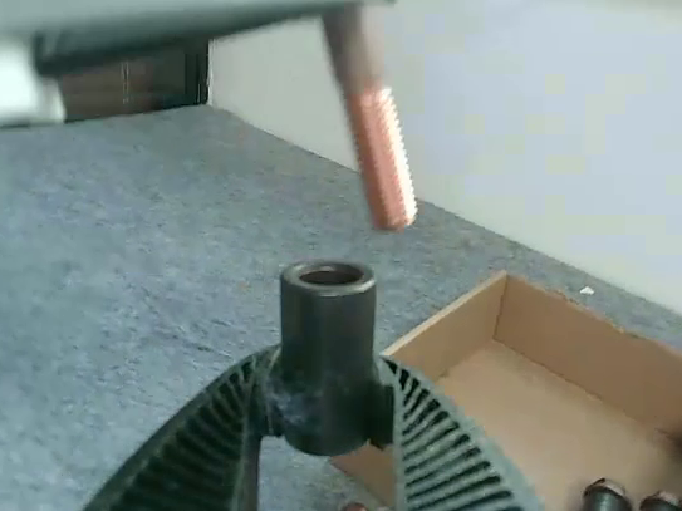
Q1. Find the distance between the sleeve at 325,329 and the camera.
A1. 10.2 cm.

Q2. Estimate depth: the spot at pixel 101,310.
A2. 35.3 cm.

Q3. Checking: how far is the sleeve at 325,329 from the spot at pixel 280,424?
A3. 2.1 cm.

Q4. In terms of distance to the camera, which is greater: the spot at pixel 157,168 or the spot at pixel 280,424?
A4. The spot at pixel 157,168.

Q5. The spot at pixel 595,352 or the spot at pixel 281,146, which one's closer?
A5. The spot at pixel 595,352.

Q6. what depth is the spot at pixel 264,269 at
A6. 41.9 cm.

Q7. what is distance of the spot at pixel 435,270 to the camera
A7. 44.6 cm.

